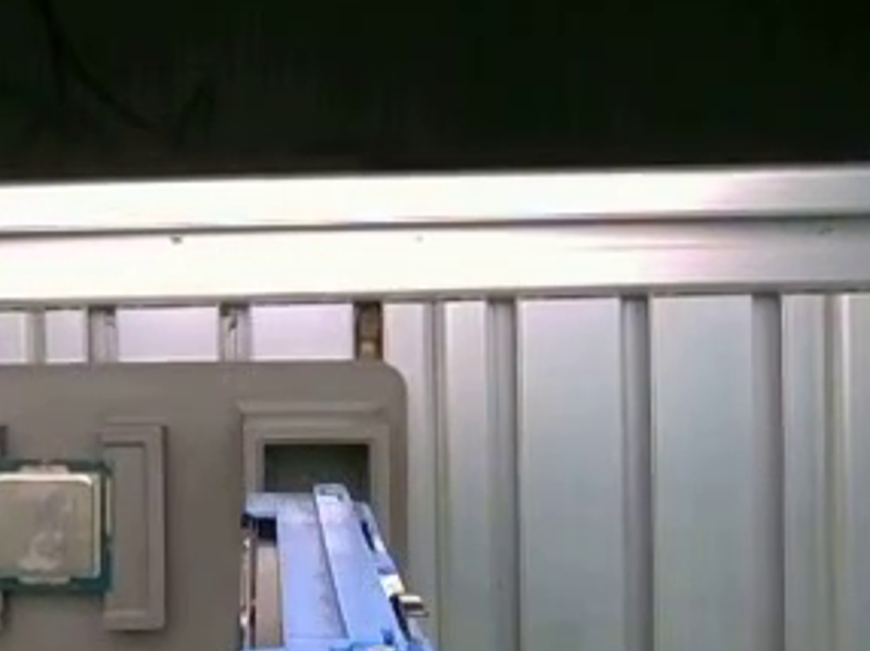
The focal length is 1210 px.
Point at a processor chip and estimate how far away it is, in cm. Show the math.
Position in the image: (44, 506)
Edges: (47, 463), (47, 588)
Apparent size = 588 - 463 = 125 px
Physical size: about 3.6 cm
Distance from the camera = focal length * physical size / apparent size = 1210 * 3.6 / 125 = 34.8 cm
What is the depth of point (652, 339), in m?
0.357
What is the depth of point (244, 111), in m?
1.187
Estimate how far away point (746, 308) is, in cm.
35.7
